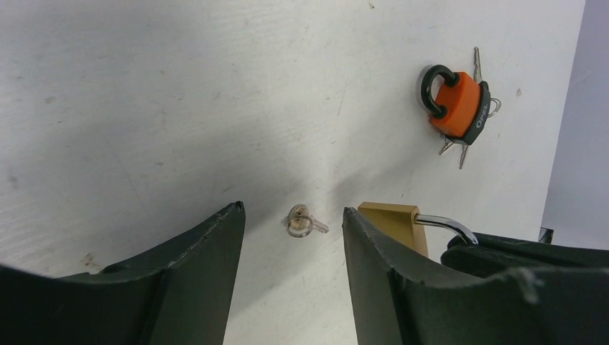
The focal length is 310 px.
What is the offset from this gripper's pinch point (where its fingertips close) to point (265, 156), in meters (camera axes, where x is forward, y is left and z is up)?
(0.005, 0.013, 0.027)

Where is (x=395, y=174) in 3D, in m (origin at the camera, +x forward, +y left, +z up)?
(0.228, -0.068, 0.002)

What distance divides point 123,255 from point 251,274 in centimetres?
6.6

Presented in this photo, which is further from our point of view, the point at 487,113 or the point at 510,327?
the point at 487,113

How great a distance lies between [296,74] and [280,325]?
14.8cm

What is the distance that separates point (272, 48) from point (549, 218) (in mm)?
659

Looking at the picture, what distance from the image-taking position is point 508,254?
127mm

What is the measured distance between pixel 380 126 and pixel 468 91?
78 mm

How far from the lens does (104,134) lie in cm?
11.0

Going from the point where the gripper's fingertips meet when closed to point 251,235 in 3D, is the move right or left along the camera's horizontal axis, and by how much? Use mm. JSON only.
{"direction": "left", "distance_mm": 21}

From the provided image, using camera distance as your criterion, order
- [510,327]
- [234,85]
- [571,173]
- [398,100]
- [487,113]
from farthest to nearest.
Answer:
1. [571,173]
2. [487,113]
3. [398,100]
4. [234,85]
5. [510,327]

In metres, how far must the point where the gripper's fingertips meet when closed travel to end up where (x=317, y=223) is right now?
0.042

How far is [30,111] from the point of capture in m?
0.096

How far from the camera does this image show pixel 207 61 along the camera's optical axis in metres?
0.126

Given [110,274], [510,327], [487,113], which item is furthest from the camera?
[487,113]

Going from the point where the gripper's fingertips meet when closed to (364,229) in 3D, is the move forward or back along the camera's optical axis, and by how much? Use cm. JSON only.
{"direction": "back", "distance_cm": 4.2}

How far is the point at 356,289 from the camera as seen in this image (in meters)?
0.111

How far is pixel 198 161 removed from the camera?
13.4 cm

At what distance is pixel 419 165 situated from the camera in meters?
0.247

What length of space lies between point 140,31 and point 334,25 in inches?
3.69

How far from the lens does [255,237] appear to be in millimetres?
163

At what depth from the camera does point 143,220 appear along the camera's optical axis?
126 millimetres

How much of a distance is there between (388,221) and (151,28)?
5.16 inches

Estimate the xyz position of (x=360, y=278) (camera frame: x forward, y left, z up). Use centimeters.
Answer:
(10.1, -1.9, -3.3)

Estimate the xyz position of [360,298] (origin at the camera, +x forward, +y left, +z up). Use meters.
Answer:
(0.102, -0.019, -0.040)

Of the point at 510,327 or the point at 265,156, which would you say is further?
the point at 265,156

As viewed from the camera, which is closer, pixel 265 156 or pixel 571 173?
pixel 265 156
